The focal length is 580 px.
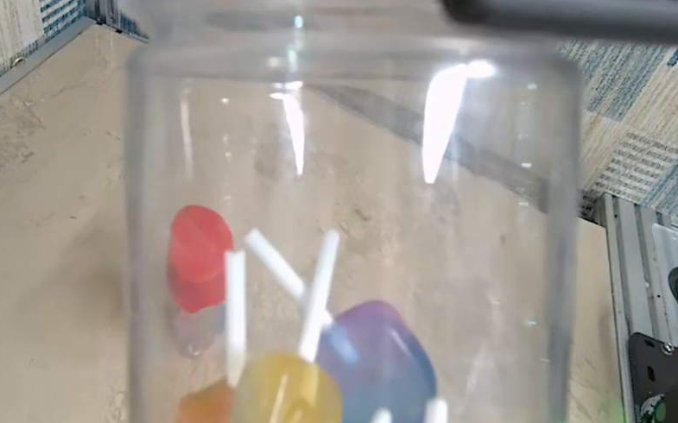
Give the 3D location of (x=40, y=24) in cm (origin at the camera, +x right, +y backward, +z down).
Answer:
(-36.9, -71.0, -21.8)

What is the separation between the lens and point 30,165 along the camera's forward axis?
574mm

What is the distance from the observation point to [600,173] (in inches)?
28.88

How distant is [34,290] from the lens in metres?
0.495

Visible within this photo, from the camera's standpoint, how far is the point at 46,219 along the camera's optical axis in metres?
0.540

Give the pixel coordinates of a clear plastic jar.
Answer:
[354, 163]

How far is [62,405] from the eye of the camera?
0.442 metres

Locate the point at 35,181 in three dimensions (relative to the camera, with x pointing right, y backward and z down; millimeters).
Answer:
(-291, -563, -29)

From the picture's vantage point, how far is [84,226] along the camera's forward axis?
1.786 ft

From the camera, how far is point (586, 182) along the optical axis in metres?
0.746

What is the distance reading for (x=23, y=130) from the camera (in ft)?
1.967
